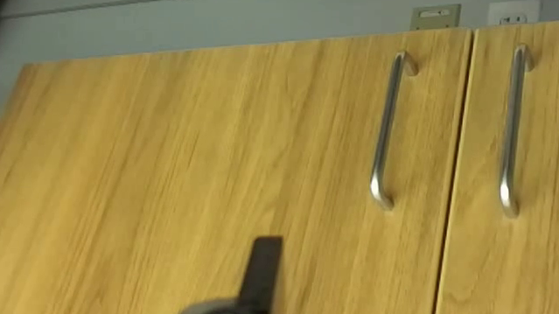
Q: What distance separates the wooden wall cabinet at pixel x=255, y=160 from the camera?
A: Maybe 47.7 cm.
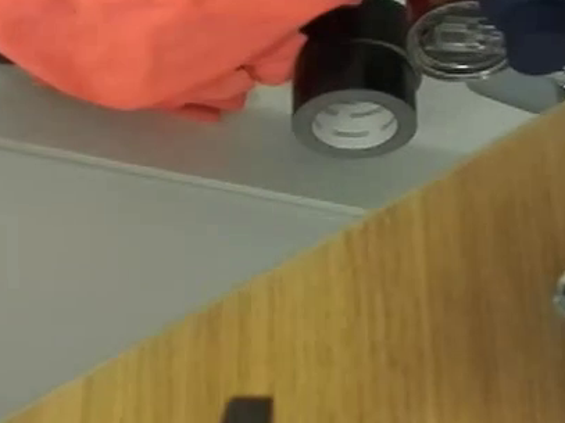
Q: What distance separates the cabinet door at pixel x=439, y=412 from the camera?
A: Maybe 17.7 cm.
